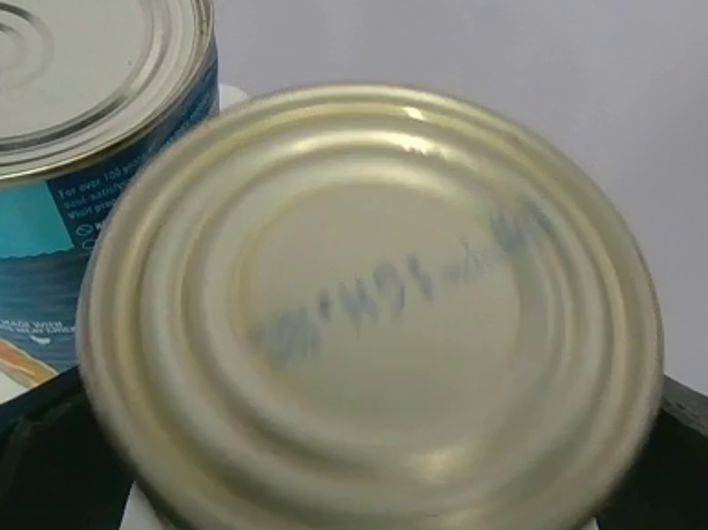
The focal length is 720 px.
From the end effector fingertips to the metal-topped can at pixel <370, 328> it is 6.0 centimeters.
